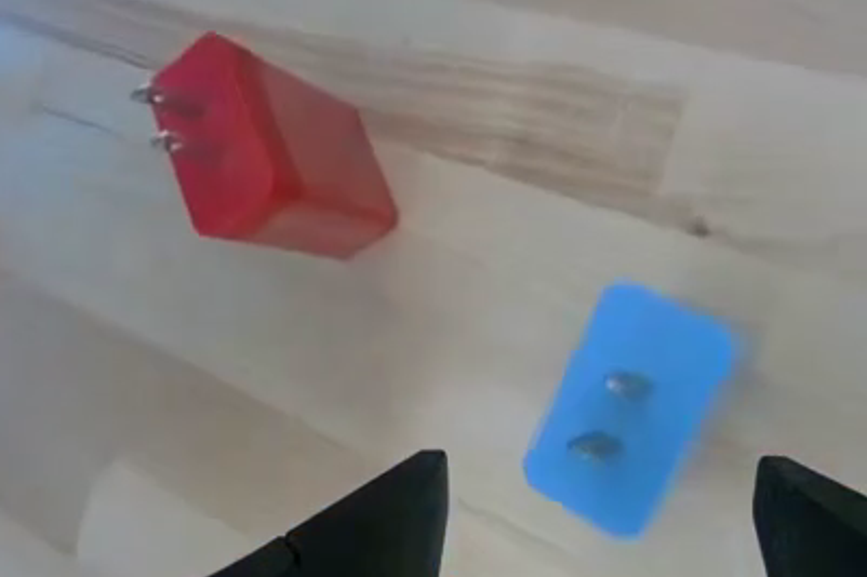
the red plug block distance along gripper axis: 80 millimetres
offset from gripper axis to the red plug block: left 74 millimetres, up 47 millimetres
